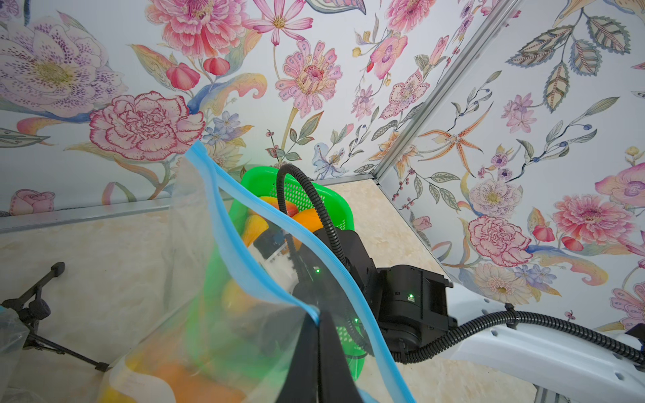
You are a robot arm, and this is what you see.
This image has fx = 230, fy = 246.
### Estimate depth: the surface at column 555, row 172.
0.567m

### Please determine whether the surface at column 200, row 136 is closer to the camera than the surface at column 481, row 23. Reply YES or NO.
YES

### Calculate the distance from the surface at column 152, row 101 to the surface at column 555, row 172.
0.883m

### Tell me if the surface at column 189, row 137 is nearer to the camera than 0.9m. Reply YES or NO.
YES

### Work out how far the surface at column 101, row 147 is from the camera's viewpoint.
0.360m

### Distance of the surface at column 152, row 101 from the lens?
0.348m

